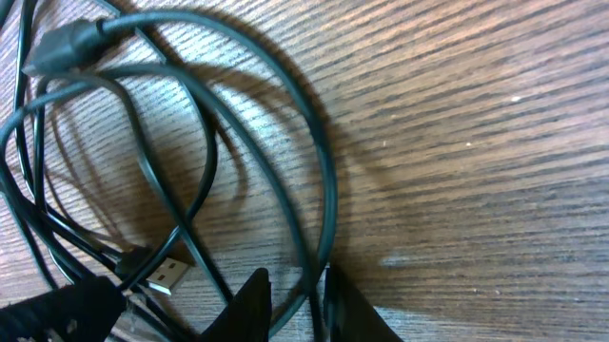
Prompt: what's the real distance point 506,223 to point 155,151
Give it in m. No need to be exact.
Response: about 0.11 m

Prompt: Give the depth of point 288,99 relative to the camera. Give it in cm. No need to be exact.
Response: about 9 cm

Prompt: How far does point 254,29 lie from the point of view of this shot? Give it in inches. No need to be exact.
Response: about 3 in

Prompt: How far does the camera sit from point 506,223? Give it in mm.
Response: about 73 mm

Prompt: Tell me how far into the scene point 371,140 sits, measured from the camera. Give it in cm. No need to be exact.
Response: about 8 cm

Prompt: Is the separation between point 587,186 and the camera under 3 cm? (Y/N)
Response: N

